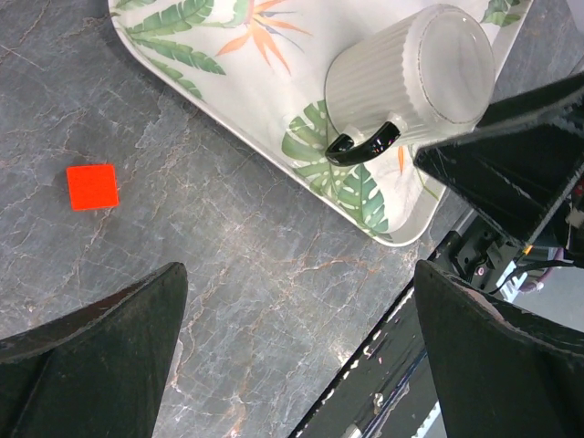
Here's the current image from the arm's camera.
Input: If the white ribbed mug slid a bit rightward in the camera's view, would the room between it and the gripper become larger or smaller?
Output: larger
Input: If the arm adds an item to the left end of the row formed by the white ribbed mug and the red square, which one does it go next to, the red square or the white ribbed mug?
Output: the red square
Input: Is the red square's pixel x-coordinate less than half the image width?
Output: yes
